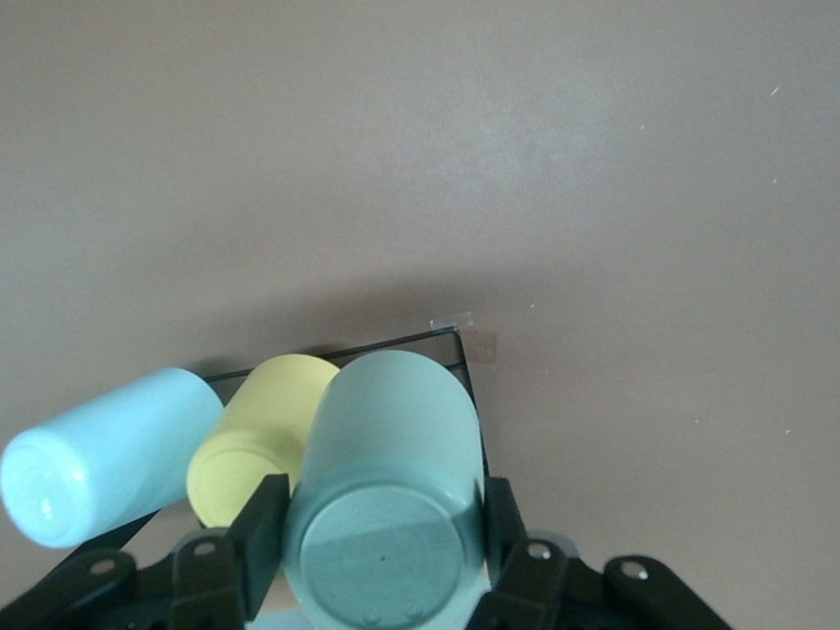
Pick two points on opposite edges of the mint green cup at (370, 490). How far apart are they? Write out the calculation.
Real span ≈ 5.4 cm
Edges: (294, 490), (484, 490)
Span in the image = 484 - 294 = 190 px
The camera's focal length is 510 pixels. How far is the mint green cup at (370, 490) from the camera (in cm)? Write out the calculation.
Distance = focal length × real span / span in the image = 510 × 5.4 / 190 = 14.5 cm
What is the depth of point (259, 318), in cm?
36.5
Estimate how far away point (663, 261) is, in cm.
35.0
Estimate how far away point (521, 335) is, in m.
0.36
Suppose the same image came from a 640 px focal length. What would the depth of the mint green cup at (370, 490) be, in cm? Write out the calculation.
Distance = focal length × real span / span in the image = 640 × 5.4 / 190 = 18.2 cm
